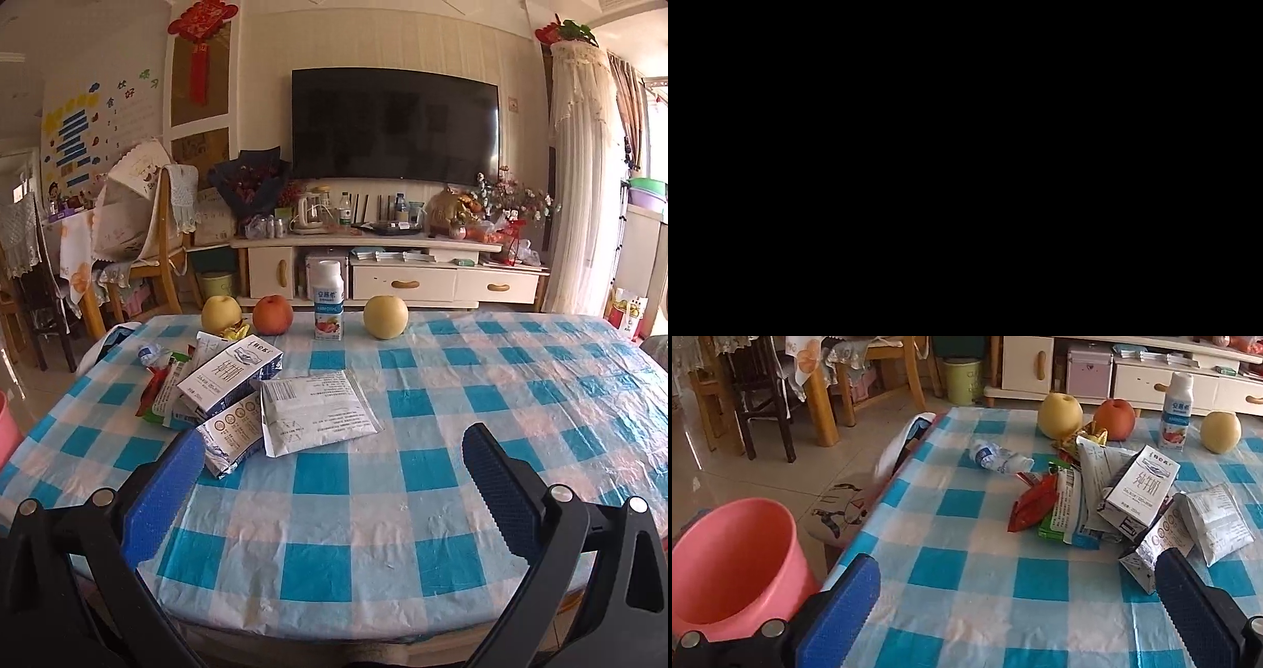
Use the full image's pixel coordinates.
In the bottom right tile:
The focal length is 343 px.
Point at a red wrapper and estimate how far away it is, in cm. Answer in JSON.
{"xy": [1034, 500], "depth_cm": 39.7}
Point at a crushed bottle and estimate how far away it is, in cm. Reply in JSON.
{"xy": [1000, 457], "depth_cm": 51.2}
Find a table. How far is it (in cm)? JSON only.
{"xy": [1050, 620], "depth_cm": 29.8}
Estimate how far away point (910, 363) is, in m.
1.488
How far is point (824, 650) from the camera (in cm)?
6.5
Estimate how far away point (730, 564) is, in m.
0.347
